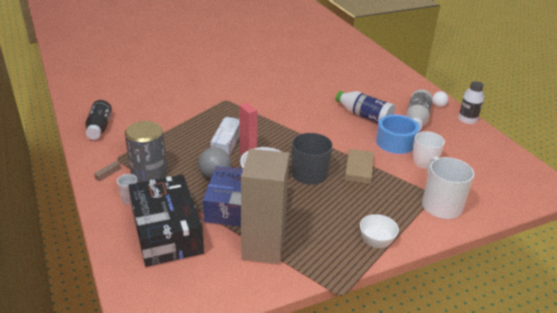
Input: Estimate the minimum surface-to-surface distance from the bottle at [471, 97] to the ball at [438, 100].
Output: 1.6 in
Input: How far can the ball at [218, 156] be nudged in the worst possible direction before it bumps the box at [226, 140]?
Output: 1.4 in
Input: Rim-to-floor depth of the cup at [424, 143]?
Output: 2.3 in
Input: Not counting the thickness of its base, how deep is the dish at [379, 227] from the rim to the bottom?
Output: 0.9 in
